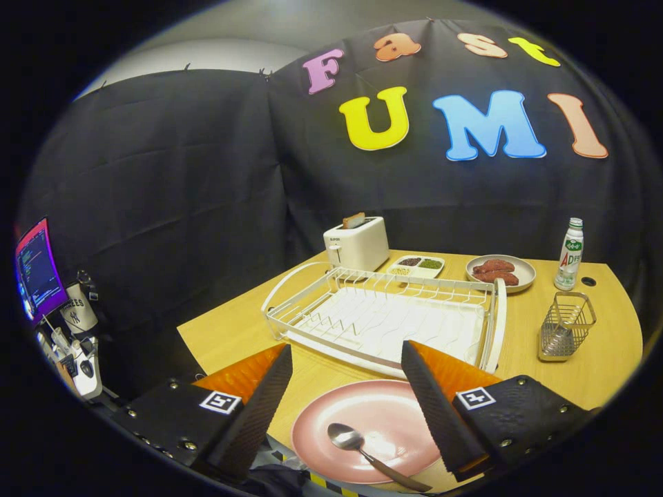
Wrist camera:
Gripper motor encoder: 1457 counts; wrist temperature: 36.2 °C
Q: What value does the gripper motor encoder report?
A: The gripper motor encoder reports 1457 counts.
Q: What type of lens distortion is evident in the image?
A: Fisheye distortion
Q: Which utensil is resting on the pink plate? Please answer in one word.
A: Spoon
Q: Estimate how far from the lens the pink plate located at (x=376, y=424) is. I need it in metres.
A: 0.203 m.
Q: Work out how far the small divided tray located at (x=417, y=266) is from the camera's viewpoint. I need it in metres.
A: 0.652 m.
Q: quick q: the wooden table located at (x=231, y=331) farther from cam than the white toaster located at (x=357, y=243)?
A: No.
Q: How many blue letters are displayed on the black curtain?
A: One blue letter
